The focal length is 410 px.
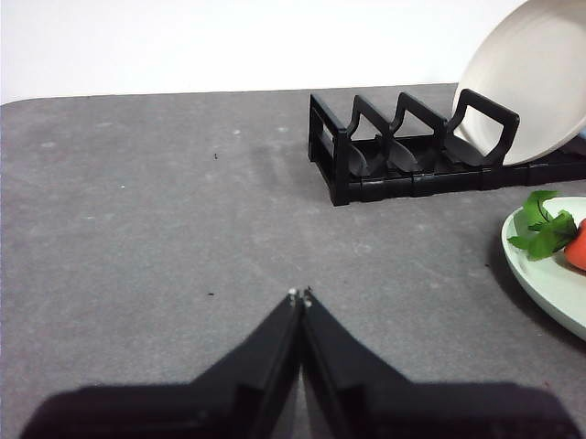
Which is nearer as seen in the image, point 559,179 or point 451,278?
point 451,278

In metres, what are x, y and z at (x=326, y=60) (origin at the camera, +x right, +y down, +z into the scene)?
(0.047, -0.286, 0.747)

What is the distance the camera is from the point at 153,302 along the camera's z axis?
0.973 feet

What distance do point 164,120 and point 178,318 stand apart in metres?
0.401

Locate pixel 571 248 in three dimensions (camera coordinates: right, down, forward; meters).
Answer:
(0.209, 0.022, 0.322)

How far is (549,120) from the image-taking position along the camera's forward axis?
0.433 metres

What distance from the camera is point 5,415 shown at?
225 mm

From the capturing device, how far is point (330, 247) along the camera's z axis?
1.170 ft

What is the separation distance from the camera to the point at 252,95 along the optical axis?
0.713 meters

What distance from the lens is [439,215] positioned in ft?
1.322

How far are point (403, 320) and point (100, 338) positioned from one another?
20.1cm

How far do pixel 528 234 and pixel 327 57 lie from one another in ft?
1.725

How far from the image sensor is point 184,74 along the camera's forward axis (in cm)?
70.9

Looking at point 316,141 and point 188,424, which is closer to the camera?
point 188,424

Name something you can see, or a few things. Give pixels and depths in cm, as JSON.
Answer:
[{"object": "cream plate", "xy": [536, 77], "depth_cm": 46.5}, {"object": "rack", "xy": [412, 155], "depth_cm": 45.4}]

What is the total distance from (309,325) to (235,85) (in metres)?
0.696

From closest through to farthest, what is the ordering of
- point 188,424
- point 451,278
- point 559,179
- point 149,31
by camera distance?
point 188,424 → point 451,278 → point 559,179 → point 149,31

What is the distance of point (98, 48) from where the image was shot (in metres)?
0.662
